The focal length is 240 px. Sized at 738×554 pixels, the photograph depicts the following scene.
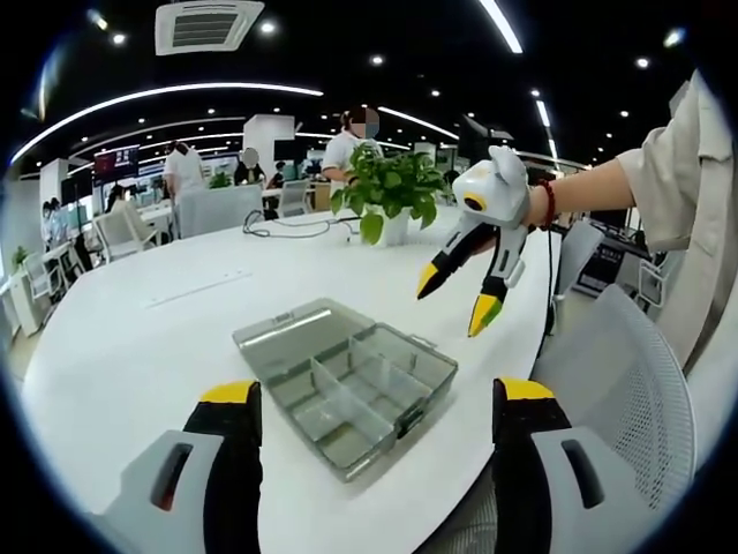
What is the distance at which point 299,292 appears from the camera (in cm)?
45.3

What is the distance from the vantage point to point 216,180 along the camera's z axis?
2.526 m

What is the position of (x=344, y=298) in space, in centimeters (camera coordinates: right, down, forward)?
(-5.7, 4.0, 44.2)

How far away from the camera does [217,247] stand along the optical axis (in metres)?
0.697

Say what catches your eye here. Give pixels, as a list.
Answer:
- red bead bracelet (550, 204)

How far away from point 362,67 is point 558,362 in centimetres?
475.9

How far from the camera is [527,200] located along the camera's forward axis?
0.728ft

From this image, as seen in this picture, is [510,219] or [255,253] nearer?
[510,219]

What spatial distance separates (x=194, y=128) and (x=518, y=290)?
22.783 ft

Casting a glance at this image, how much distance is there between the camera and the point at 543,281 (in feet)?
1.840

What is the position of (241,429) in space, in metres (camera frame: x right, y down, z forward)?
(-0.045, 0.052, 0.061)

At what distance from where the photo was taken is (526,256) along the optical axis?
2.511 ft

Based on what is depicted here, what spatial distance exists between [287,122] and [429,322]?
611.3 cm

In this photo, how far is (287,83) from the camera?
3.284 m

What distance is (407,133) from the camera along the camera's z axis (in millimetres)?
5281

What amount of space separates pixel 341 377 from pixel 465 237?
0.734 ft

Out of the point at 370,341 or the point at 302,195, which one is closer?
the point at 370,341

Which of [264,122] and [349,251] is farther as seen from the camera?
[264,122]
